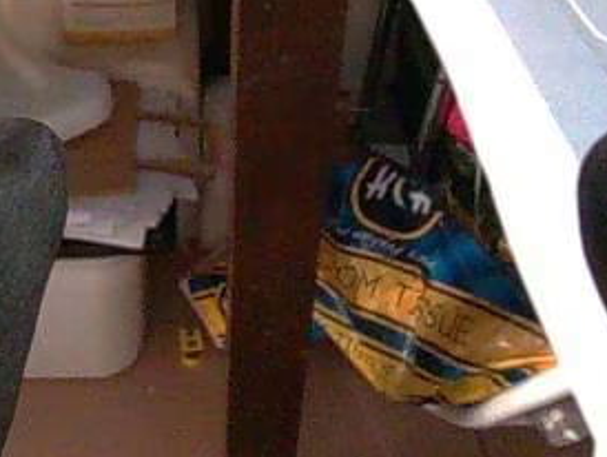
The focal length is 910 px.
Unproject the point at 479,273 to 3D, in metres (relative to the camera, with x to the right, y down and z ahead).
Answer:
(0.166, 0.041, 0.858)

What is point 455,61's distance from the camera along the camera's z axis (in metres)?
0.302

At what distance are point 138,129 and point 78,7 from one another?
20.3 cm

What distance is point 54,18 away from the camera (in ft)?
3.339

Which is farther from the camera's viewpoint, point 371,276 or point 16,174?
point 371,276

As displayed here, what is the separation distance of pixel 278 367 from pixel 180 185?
25.5cm

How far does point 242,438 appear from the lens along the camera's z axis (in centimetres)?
79.2

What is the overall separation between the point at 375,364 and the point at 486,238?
0.541ft

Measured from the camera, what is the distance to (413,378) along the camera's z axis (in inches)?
34.55

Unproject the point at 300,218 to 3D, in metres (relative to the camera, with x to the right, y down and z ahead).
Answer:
(-0.002, -0.008, 0.601)

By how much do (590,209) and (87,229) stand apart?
80.4cm

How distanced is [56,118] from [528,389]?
1.700 ft

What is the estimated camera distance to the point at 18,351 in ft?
0.296

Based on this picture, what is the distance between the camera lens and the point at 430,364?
0.862m

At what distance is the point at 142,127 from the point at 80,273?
16.7cm

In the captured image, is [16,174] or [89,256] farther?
[89,256]

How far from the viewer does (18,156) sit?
9.0 cm

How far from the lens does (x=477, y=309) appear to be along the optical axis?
83.9 cm

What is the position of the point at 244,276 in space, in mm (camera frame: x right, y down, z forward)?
(-41, 32, 641)

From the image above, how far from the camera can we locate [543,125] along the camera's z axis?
240mm
